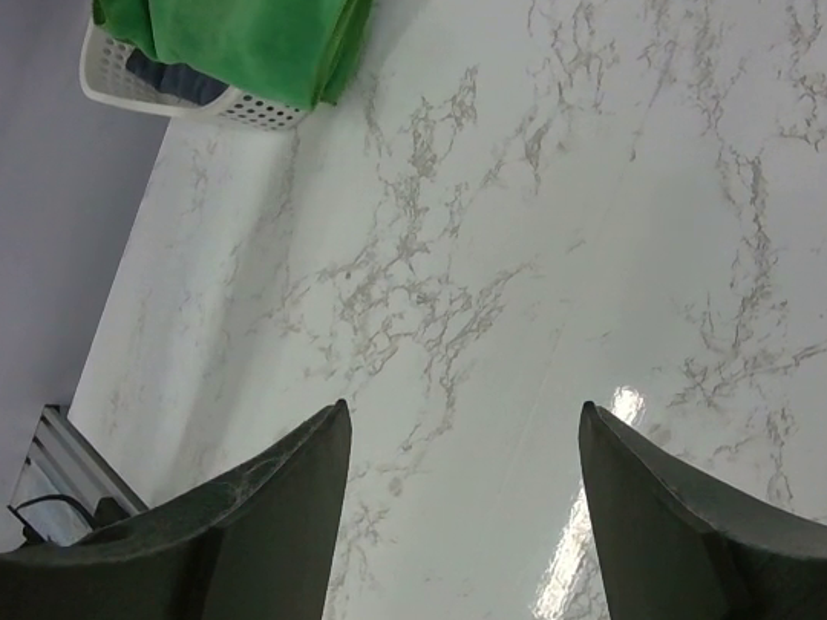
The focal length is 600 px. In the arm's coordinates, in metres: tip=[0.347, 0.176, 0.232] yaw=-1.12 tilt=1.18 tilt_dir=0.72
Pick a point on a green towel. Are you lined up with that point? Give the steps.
Green towel: pixel (277, 32)
Spot straight below the gripper: (681, 453)
Offset right in the image ≈ -0.247 m
Offset up in the image ≈ 0.317 m
Image right, in the arm's axes = (cos(yaw), sin(yaw)) = (cos(-1.12), sin(-1.12)) = (0.436, -0.900)
Image up, in the arm's axes = (-sin(yaw), cos(yaw)) = (0.900, 0.436)
Move = offset right × image right + offset up × image up = -0.247 × (0.436, -0.900) + 0.317 × (0.900, 0.436) = (0.178, 0.361) m
Goal = tip + move = (0.347, 0.176) + (0.178, 0.361) = (0.525, 0.537) m
Distance to move = √(0.178² + 0.361²) = 0.402 m
Lined up (within 0.02 m)? 0.402 ≥ 0.02, so no
